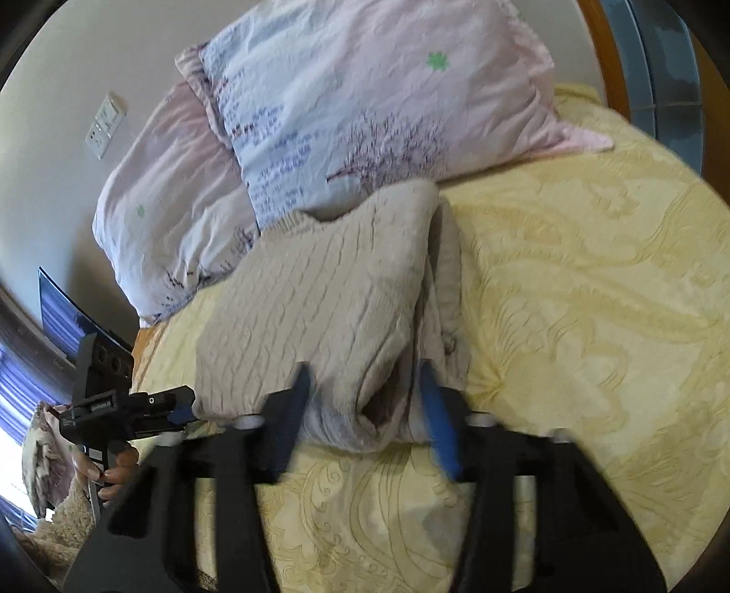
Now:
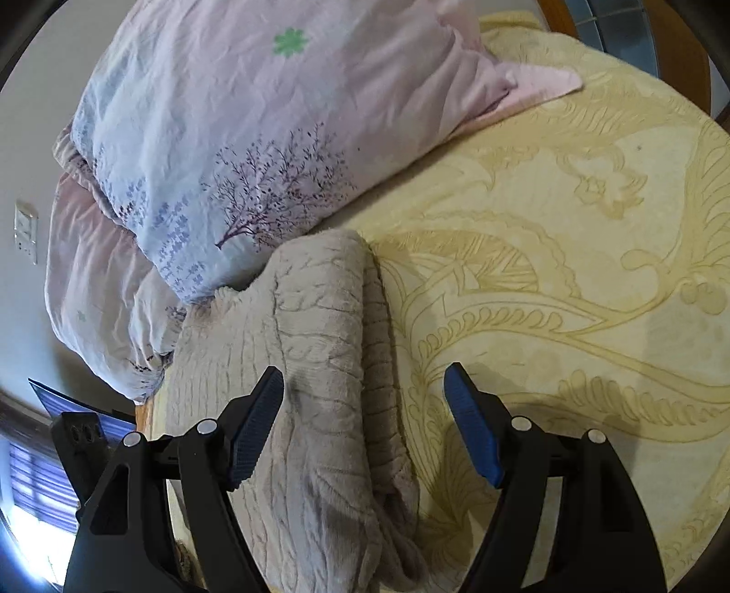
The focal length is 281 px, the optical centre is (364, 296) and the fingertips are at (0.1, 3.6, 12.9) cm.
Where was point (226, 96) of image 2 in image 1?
[384, 77]
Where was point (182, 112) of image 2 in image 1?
[344, 73]
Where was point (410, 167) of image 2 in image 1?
[487, 169]
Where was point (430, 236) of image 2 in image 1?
[495, 208]
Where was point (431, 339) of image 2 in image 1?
[490, 259]
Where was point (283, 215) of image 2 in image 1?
[391, 171]
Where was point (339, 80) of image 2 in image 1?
[462, 98]
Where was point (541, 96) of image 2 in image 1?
[582, 147]
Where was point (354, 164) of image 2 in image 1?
[454, 153]
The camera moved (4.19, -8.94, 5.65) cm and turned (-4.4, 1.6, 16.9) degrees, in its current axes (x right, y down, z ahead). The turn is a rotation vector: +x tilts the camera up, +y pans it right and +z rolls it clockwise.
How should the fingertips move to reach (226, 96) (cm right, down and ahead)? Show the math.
In image 1: (384, 77)
Lens distortion: too large to triangulate
Depth ≈ 13.8 cm
Right of the camera ≈ -9.4 cm
Down from the camera ≈ -13.7 cm
From the fingertips = (right, down, depth) - fingertips = (-9.4, -13.7, 13.8) - (0.1, 3.6, 12.9) = (-9.5, -17.3, 0.9) cm
Would the fingertips close on that exact spot? no
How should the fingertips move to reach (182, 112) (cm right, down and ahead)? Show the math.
In image 1: (344, 73)
Lens distortion: too large to triangulate
Depth ≈ 14.3 cm
Right of the camera ≈ -13.7 cm
Down from the camera ≈ -13.8 cm
From the fingertips = (right, down, depth) - fingertips = (-13.7, -13.8, 14.3) - (0.1, 3.6, 12.9) = (-13.8, -17.4, 1.4) cm
Would the fingertips close on that exact spot? no
